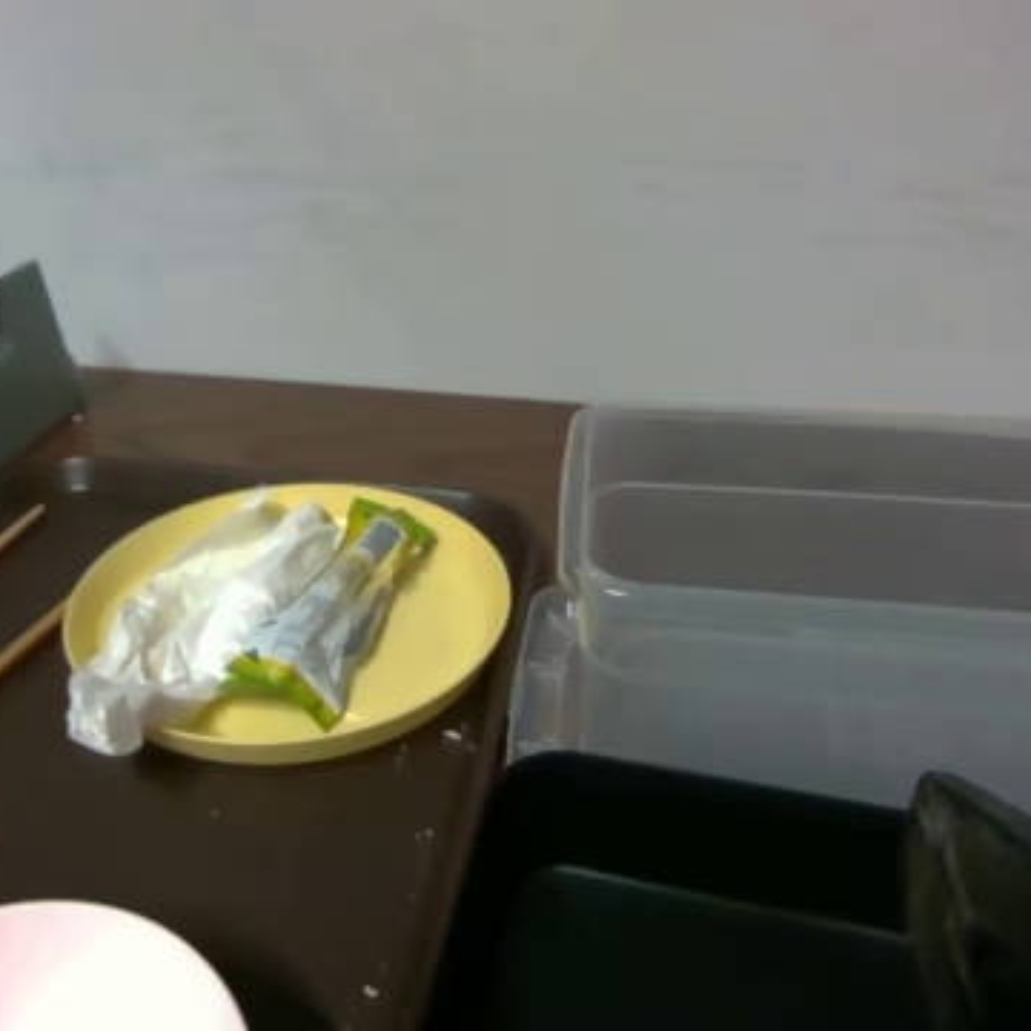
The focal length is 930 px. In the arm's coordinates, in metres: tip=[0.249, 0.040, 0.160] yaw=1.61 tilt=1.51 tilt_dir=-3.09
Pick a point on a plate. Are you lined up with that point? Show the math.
Plate: pixel (439, 620)
Going straight down, the gripper lands: below the image
Gap right in the image ~ -0.007 m
Gap up in the image ~ 0.255 m
Image right, in the arm's axes = (cos(yaw), sin(yaw)) = (cos(1.61), sin(1.61)) = (-0.039, 0.999)
Image up, in the arm's axes = (-sin(yaw), cos(yaw)) = (-0.999, -0.039)
Move = gap right * image right + gap up * image up = -0.007 * (-0.039, 0.999) + 0.255 * (-0.999, -0.039) = (-0.254, -0.017) m
Goal = tip + move = (0.249, 0.040) + (-0.254, -0.017) = (-0.005, 0.023) m
Length of the move = sqrt((-0.254)**2 + (-0.017)**2) = 0.255 m
Lined up (within 0.02 m)? 0.255 >= 0.02, so no
